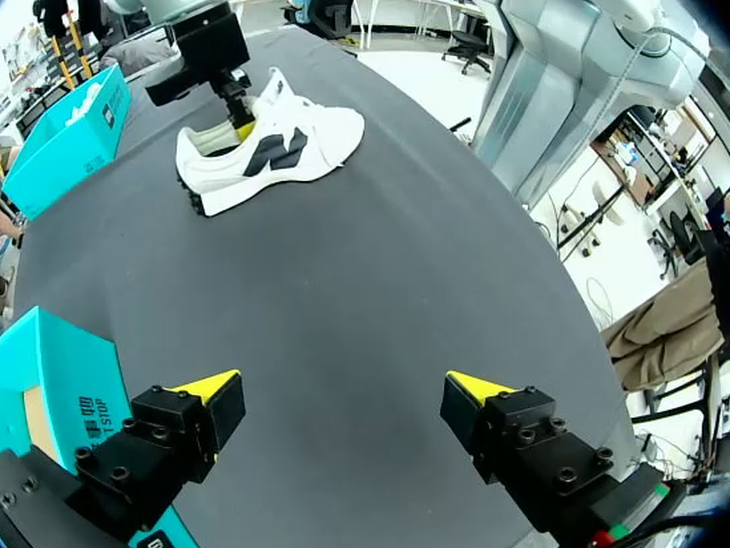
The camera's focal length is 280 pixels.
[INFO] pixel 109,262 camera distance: 28.7 centimetres
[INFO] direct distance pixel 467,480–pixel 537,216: 168.3 centimetres
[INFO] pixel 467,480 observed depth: 24.3 centimetres
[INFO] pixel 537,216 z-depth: 149.1 centimetres
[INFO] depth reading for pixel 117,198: 33.5 centimetres
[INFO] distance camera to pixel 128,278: 28.4 centimetres
